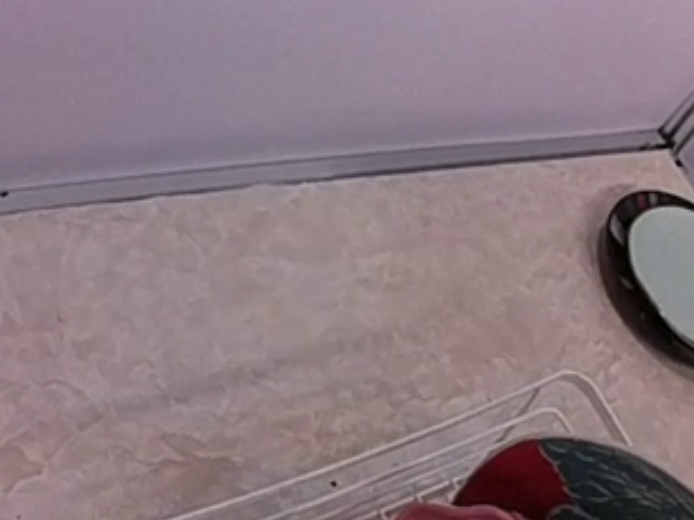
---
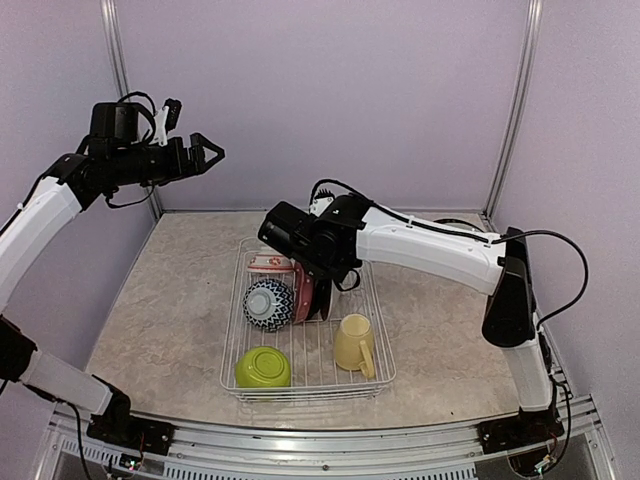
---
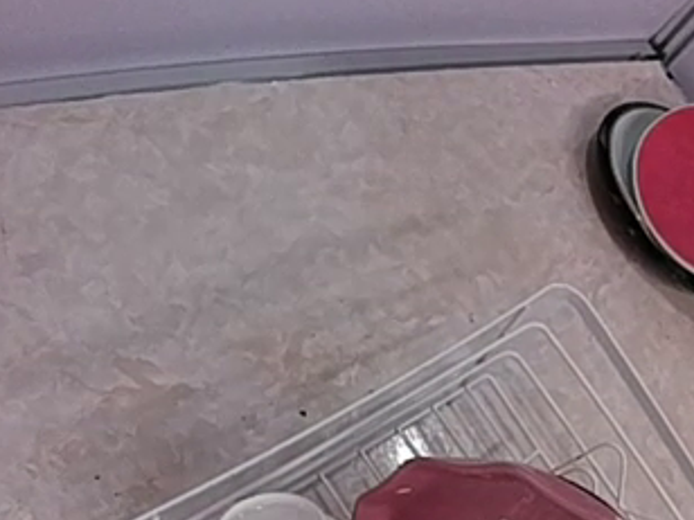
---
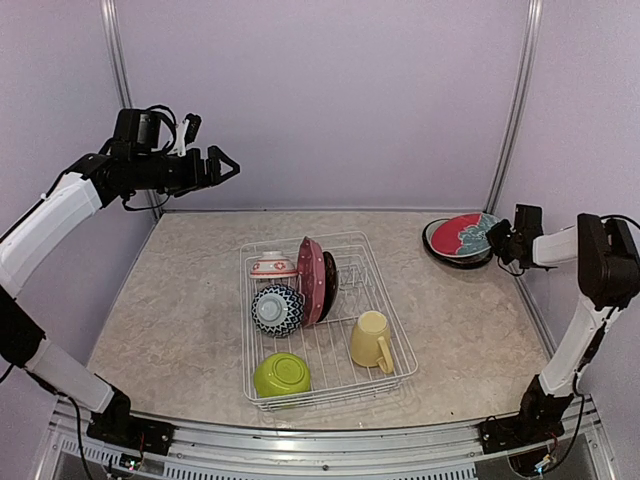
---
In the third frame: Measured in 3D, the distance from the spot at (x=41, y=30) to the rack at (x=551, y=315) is 42.4 centimetres.
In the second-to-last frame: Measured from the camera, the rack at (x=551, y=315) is 59.0 centimetres away.
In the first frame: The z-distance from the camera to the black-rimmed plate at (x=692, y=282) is 74.2 centimetres.
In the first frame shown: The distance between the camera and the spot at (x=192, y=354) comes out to 53.6 centimetres.
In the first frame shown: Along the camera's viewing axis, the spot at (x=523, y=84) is 75.6 centimetres out.
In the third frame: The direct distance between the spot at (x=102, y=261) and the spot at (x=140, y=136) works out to 10.4 centimetres.
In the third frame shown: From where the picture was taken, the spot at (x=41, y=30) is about 50.5 centimetres away.
